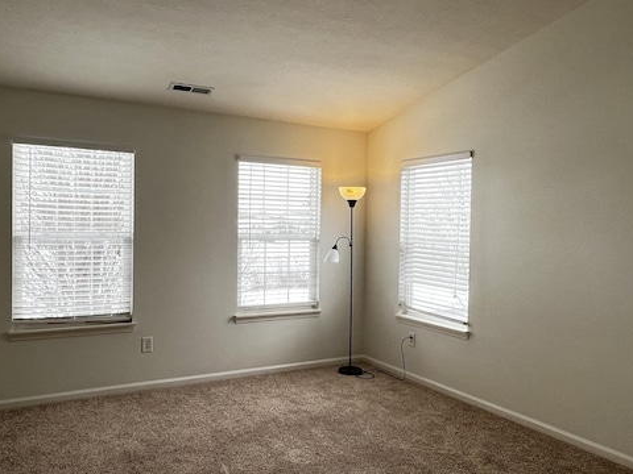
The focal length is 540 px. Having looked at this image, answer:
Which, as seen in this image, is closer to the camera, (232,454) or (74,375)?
(232,454)

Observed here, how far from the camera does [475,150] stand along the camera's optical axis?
13.5ft

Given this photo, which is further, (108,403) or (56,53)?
(108,403)

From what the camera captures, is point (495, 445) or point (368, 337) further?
point (368, 337)

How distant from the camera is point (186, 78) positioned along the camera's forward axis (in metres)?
3.88

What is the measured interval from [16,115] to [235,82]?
156 centimetres

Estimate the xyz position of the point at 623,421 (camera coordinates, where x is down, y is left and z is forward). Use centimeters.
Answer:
(106, -176, 313)

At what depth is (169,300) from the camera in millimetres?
4395

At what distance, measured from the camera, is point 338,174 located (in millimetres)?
5178

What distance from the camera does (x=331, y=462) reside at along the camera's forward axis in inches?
122

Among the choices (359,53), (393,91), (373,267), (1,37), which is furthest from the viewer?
(373,267)

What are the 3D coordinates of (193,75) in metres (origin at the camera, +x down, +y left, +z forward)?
(-1.15, 0.88, 3.85)

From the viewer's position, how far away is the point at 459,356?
4222 millimetres

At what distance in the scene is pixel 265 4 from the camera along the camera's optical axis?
10.0 feet

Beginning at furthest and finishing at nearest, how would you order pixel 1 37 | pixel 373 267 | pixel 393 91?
pixel 373 267, pixel 393 91, pixel 1 37

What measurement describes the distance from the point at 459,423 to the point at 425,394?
632mm

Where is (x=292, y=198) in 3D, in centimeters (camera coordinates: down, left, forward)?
(-36, 22, 496)

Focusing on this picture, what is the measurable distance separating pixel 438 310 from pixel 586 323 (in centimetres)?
129

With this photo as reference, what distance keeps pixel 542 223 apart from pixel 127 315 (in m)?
3.14

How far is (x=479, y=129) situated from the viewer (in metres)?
4.07

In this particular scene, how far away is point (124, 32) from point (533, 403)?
352 cm

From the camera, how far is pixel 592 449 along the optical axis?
3270mm

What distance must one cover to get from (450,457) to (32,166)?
11.3ft
